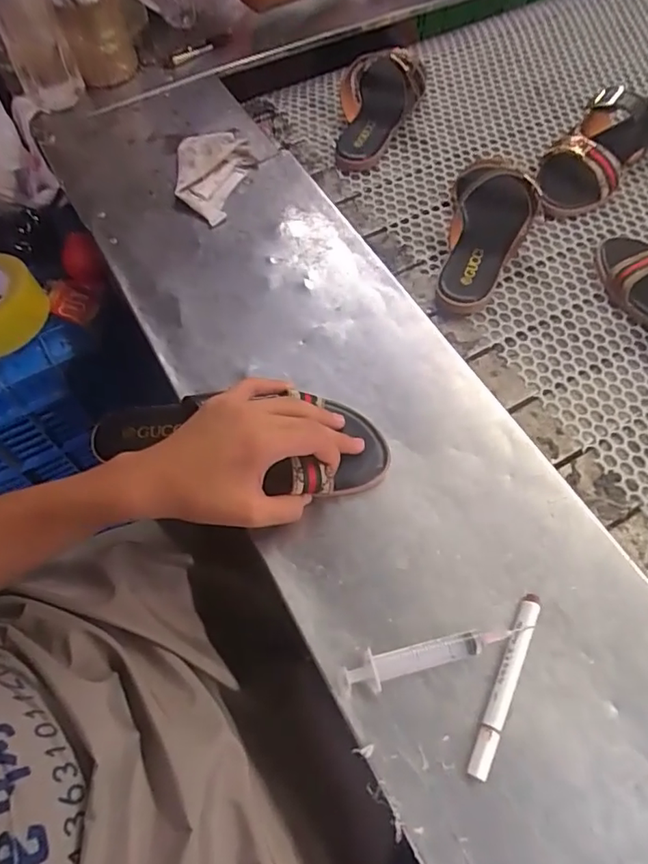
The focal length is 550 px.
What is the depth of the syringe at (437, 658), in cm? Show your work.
Opposite edges: (343, 682), (532, 627)
Physical span across the view ≈ 13.8 cm
Span in pixels = √((532 - 343)² + (682 - 627)²) = 197 px
Distance from the camera = focal length × physical span / span in pixels = 550 × 13.8 / 197 = 38.5 cm
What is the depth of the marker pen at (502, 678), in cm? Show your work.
Opposite edges: (532, 595), (475, 779)
Physical span across the view ≈ 13.3 cm
Span in pixels = √((532 - 475)² + (779 - 595)²) = 193 px
Distance from the camera = focal length × physical span / span in pixels = 550 × 13.3 / 193 = 37.9 cm
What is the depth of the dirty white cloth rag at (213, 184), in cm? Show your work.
Opposite edges: (214, 132), (214, 227)
Physical span across the view ≈ 10.7 cm
Span in pixels = 227 - 132 = 95 px
Distance from the camera = focal length × physical span / span in pixels = 550 × 10.7 / 95 = 61.9 cm
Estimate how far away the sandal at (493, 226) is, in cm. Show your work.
Opposite edges: (513, 165), (438, 305)
Physical span across the view ≈ 16.6 cm
Span in pixels = √((513 - 438)² + (305 - 165)²) = 159 px
Distance from the camera = focal length × physical span / span in pixels = 550 × 16.6 / 159 = 57.4 cm
